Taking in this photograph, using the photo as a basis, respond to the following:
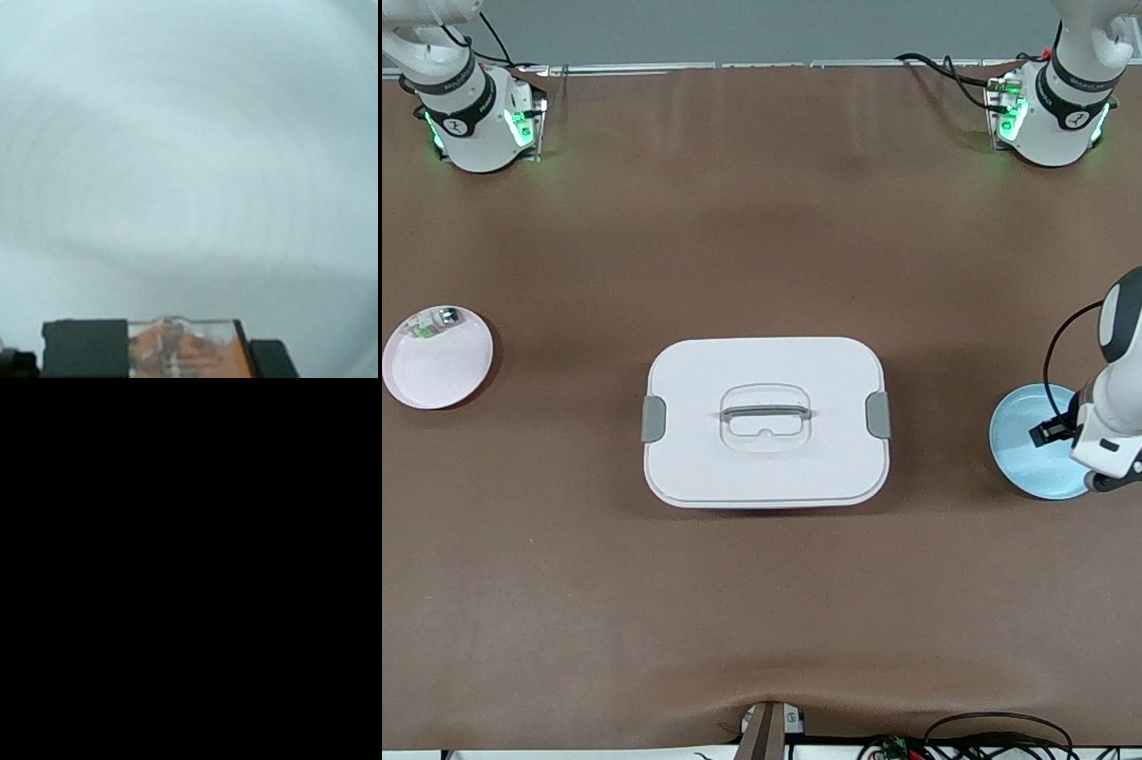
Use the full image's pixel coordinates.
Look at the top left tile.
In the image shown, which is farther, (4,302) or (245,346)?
(4,302)

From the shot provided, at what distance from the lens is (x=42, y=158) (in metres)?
0.22

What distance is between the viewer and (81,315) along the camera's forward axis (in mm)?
239

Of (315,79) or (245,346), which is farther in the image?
(315,79)

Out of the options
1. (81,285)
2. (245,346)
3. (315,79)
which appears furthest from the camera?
(81,285)

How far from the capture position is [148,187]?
0.733ft

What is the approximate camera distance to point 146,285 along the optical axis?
234 mm

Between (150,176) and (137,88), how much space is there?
0.090ft

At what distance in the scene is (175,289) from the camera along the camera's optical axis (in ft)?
0.77

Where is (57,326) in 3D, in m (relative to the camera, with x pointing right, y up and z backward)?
(-0.027, -0.028, -0.151)

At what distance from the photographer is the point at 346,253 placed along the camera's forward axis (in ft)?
0.74

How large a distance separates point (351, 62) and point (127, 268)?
93 mm

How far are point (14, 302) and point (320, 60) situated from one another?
0.12m

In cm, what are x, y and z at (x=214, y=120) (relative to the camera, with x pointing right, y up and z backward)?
(0.7, 2.0, -21.5)

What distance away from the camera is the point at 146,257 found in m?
0.23

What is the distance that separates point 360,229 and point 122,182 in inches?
2.86

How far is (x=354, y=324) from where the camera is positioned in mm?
232
